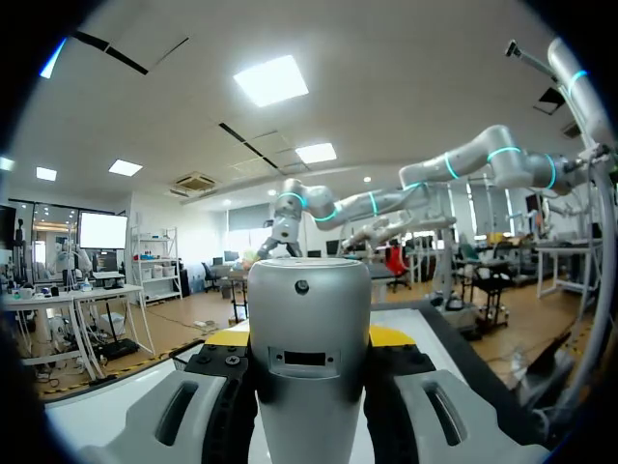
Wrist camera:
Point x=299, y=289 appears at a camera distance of 0.070 metres.
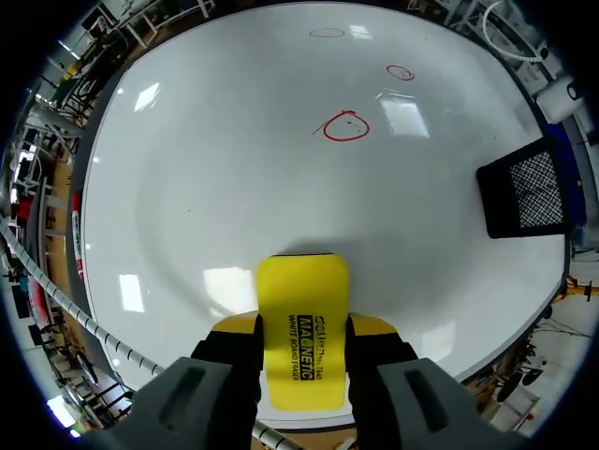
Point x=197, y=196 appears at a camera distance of 0.137 metres.
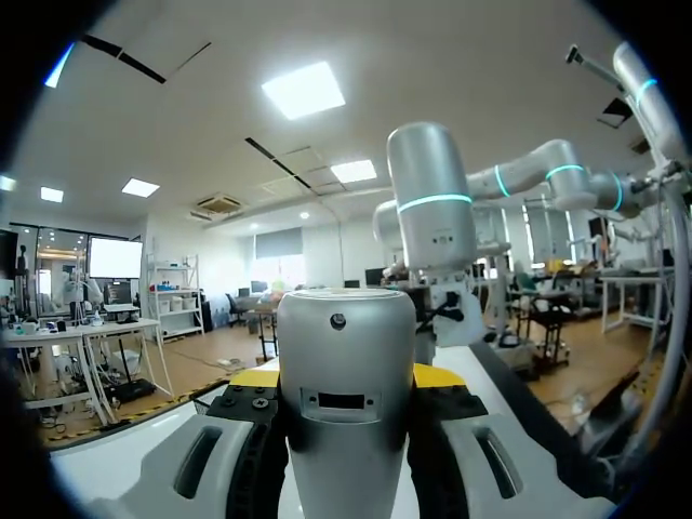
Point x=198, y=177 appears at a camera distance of 2.658 metres.
